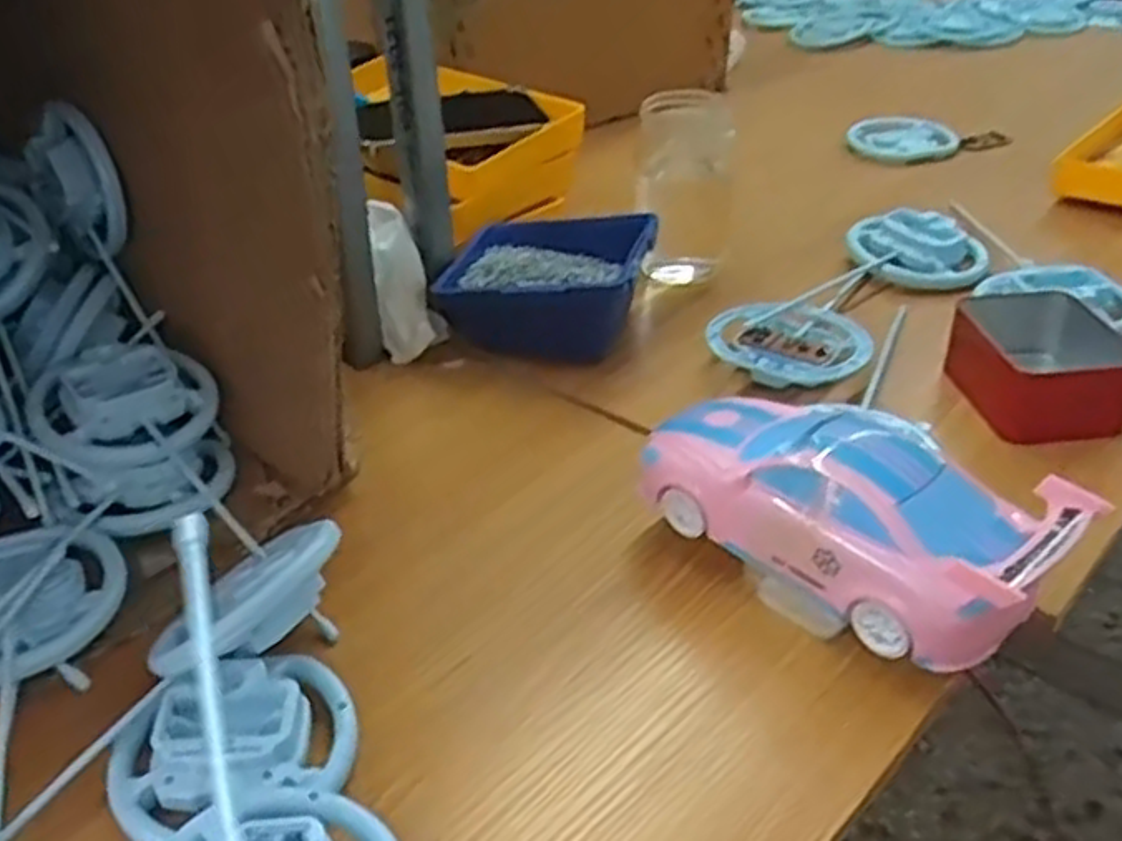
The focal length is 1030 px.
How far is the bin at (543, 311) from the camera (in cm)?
73.0
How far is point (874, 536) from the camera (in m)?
0.443
